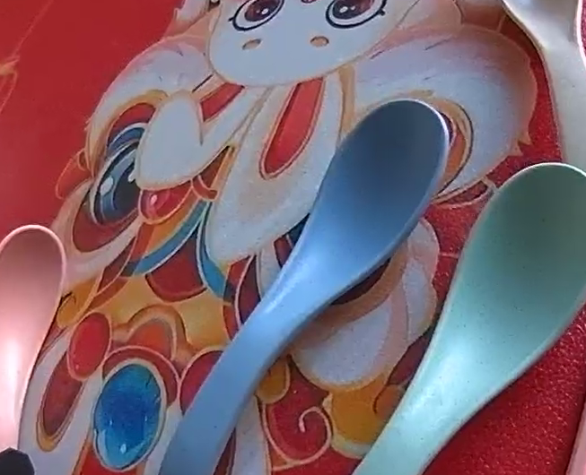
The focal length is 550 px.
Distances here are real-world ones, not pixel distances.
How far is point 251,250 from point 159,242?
4.4cm

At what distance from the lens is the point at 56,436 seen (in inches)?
7.78

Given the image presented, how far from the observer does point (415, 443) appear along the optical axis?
0.122 meters

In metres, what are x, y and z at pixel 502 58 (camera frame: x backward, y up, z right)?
(-0.187, 0.069, 0.073)

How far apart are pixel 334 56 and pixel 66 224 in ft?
0.462

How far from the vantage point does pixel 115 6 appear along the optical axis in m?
0.337

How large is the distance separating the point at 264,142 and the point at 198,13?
0.118 m

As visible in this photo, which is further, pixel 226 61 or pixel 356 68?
pixel 226 61

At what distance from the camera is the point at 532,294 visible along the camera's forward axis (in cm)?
13.1

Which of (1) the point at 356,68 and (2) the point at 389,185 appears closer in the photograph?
(2) the point at 389,185

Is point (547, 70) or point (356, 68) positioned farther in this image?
point (356, 68)

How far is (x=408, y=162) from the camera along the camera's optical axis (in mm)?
160

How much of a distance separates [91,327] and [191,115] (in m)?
0.100

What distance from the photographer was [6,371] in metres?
0.210

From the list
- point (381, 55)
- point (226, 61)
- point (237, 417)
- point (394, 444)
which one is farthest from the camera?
point (226, 61)

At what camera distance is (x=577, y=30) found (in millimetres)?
162

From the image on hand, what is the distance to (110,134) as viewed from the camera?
0.867ft

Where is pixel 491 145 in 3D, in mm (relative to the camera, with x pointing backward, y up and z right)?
(-172, 32, 63)

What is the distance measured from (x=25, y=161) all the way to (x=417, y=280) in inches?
9.60

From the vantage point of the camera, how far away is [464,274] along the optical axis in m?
0.143

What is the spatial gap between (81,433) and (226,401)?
0.268 feet

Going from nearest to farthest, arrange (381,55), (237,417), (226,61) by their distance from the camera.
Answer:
(237,417) < (381,55) < (226,61)

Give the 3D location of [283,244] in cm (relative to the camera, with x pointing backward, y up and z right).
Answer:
(-18.8, -0.2, -0.3)
